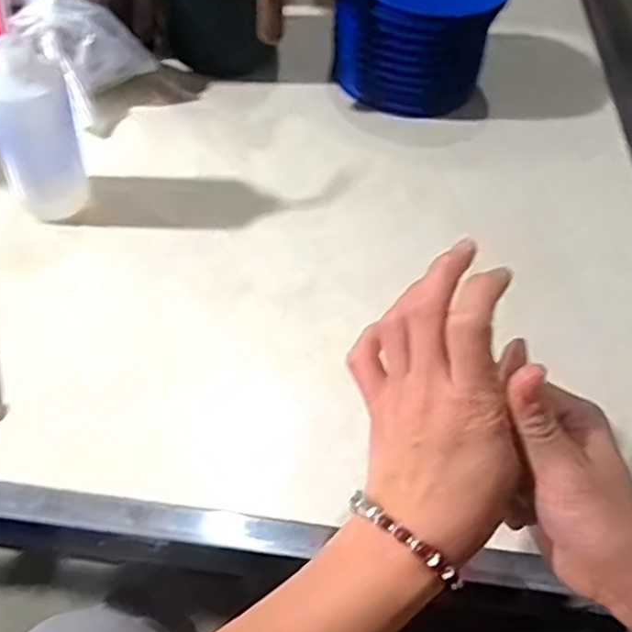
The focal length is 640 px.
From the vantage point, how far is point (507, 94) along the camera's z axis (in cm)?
81.2

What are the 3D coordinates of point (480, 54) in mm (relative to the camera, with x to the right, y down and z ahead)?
(186, -299, 769)

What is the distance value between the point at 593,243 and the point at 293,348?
0.327m

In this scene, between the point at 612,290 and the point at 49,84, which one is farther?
the point at 612,290

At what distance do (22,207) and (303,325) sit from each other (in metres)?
0.293

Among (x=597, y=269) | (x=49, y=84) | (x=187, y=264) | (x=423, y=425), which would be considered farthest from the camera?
(x=597, y=269)

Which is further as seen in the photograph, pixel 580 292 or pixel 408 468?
pixel 580 292

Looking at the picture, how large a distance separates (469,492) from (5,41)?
0.470 m

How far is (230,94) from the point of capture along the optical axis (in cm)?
76.3

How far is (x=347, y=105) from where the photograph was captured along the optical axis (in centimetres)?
76.8

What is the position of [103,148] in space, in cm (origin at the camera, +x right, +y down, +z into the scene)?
(-22.4, -17.5, 66.4)

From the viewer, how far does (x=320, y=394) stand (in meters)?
0.533

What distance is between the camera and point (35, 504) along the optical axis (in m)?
0.442

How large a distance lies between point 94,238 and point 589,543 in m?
0.473

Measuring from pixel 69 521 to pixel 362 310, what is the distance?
29.7 centimetres

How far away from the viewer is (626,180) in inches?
28.26

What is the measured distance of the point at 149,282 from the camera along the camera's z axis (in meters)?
0.585

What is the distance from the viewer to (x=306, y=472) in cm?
49.4

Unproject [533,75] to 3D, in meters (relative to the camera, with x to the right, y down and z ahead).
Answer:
(0.257, -0.287, 0.807)

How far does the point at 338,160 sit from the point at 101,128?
0.857ft

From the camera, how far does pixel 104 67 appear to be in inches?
27.51

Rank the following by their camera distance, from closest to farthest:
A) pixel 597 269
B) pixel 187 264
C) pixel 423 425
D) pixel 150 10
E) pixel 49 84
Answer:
pixel 423 425 → pixel 49 84 → pixel 187 264 → pixel 597 269 → pixel 150 10

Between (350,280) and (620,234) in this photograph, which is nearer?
(350,280)
